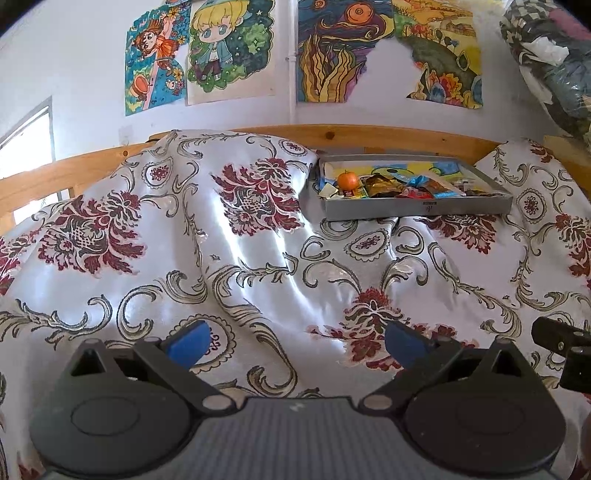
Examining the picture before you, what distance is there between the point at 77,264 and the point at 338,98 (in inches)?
26.37

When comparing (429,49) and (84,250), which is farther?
(429,49)

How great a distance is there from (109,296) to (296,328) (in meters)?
0.19

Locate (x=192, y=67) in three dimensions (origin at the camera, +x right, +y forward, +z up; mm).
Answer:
(-302, 605, 543)

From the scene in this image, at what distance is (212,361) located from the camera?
0.685ft

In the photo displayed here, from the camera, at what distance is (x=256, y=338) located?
0.720 ft

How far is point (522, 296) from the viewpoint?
0.27m

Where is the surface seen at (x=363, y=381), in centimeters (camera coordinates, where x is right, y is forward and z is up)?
(4.7, 17.6, -8.9)

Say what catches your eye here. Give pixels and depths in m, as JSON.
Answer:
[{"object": "tray", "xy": [417, 209], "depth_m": 0.401}, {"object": "floral cloth", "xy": [259, 266], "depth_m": 0.328}, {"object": "orange fruit", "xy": [347, 180], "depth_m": 0.449}]

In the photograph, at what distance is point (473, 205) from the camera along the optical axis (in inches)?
15.18

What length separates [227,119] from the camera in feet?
2.19

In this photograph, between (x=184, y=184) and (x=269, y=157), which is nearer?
(x=184, y=184)

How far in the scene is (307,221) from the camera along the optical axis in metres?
0.43

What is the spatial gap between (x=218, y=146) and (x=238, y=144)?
3.7cm

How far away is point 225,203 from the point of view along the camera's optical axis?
38.2cm

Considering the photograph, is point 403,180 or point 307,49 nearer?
point 403,180

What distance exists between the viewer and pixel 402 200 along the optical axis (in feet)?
1.29

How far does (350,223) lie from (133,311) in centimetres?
33.3
